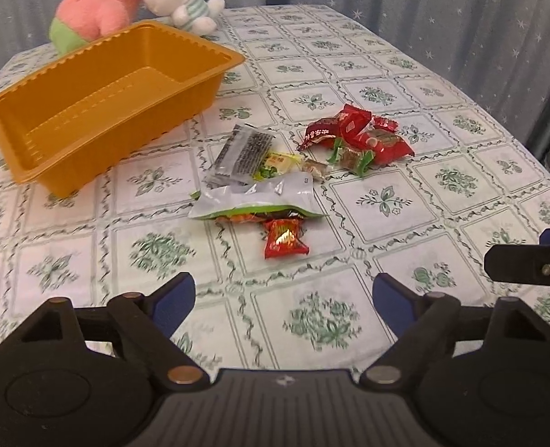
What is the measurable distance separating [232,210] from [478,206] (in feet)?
0.803

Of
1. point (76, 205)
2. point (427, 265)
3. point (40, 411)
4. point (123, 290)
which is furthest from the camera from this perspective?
point (76, 205)

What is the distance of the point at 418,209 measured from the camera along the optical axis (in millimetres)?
298

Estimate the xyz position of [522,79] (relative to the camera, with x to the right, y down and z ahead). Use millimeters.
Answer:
(898, -503, 900)

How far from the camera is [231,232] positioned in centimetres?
27.8

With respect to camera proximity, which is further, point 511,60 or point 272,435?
point 511,60

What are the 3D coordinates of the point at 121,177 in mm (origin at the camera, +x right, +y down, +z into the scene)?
(-154, -43, 312)

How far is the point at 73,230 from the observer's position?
0.878ft

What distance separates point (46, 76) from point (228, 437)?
461 mm

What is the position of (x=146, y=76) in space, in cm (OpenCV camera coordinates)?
(-18.5, -20.5, 42.4)

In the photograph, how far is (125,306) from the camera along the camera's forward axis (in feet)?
0.293

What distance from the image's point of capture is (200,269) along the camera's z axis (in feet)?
0.833

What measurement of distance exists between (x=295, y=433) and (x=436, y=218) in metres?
0.287

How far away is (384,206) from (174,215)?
188mm

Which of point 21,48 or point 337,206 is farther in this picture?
point 21,48

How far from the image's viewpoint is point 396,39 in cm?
84.0

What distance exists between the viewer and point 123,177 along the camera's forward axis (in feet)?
1.023

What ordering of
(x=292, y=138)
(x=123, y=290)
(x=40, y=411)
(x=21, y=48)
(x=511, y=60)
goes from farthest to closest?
(x=511, y=60) > (x=21, y=48) > (x=292, y=138) > (x=123, y=290) > (x=40, y=411)

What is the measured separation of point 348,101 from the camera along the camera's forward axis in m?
0.415

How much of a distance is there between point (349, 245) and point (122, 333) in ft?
0.714

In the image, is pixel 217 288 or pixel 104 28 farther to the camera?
pixel 104 28

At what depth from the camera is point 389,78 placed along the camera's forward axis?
1.508ft

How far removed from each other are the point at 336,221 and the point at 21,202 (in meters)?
0.320
